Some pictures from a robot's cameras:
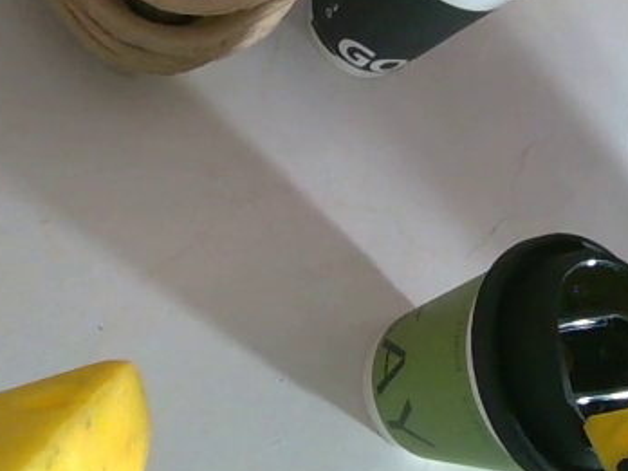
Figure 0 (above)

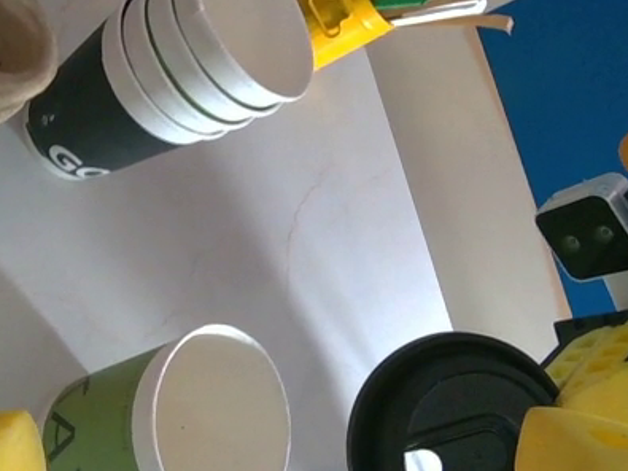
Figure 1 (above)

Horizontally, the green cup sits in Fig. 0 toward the right.
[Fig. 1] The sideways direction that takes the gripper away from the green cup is right.
